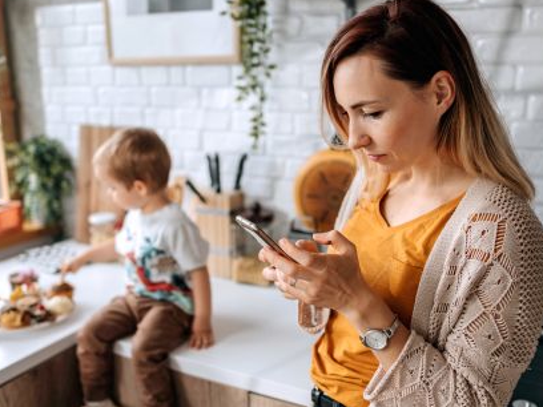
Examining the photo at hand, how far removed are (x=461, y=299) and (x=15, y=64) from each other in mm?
2155

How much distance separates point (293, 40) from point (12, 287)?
114 cm

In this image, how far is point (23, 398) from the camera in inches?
56.8

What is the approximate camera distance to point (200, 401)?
1.46m

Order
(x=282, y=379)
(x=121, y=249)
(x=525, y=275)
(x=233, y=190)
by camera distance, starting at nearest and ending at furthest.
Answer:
(x=525, y=275) → (x=282, y=379) → (x=121, y=249) → (x=233, y=190)

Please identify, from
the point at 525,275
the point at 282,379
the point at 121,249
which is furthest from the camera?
the point at 121,249

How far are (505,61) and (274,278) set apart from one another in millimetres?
1039

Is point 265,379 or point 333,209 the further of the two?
point 333,209

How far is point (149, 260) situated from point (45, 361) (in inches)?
14.2

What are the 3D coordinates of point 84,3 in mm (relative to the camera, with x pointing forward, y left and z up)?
(2224, 681, 729)

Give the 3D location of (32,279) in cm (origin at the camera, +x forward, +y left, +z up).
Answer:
(180, 72, -23)

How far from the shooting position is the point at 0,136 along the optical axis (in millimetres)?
2396

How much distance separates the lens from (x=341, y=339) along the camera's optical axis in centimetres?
104

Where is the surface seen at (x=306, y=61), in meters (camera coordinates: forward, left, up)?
(1.87, -0.11, 0.43)

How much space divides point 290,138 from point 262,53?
0.28 metres

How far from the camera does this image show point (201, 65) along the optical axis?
2.05 meters

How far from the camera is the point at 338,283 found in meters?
0.86

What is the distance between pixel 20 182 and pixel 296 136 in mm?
1191

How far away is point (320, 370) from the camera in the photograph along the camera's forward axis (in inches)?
42.1

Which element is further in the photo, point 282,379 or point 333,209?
point 333,209

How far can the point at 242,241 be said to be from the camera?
2019mm

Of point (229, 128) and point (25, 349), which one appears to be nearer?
point (25, 349)

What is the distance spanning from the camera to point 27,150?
2.32 meters
